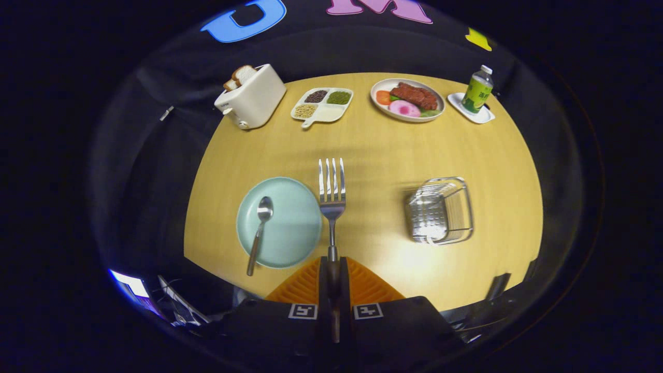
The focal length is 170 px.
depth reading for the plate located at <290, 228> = 334mm.
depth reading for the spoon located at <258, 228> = 339mm.
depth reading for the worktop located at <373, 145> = 354mm.
